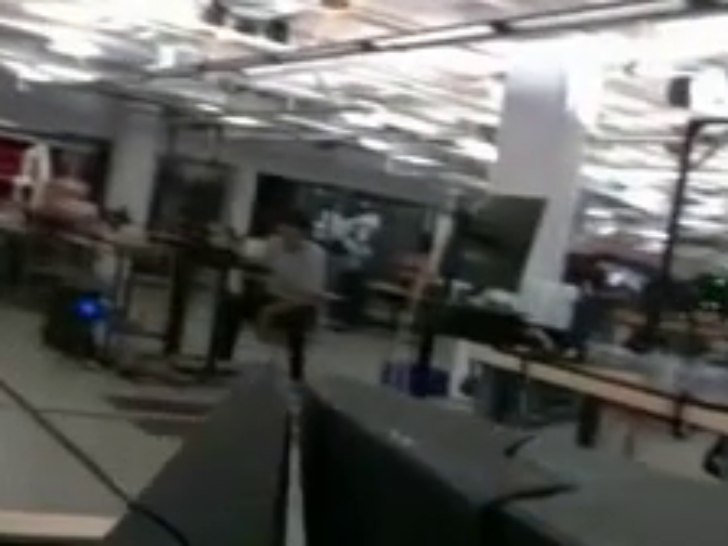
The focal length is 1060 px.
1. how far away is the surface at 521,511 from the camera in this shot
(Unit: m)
Roughly 0.06 m.
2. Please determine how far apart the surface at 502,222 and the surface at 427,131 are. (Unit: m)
Roughly 1.77 m.
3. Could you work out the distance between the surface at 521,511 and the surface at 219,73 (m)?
Roughly 5.26 m.
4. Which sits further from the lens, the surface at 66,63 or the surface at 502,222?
The surface at 66,63.
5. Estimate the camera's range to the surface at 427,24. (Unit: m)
Roughly 5.28 m.
